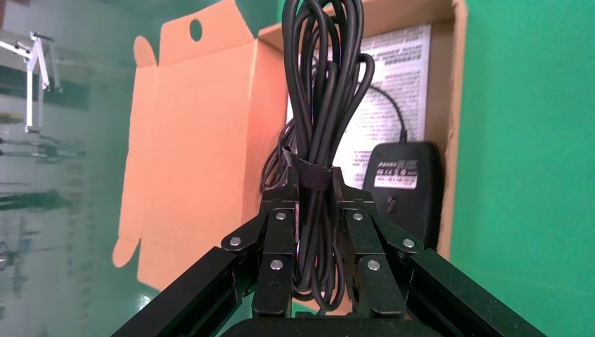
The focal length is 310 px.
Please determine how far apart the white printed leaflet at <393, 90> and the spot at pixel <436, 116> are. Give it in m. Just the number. 0.040
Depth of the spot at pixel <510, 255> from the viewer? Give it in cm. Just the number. 19.7
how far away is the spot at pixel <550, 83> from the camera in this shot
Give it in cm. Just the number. 18.7
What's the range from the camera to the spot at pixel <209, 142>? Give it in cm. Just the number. 29.3
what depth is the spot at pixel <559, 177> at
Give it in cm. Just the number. 18.3
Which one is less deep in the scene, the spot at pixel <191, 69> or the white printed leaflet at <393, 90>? white printed leaflet at <393, 90>
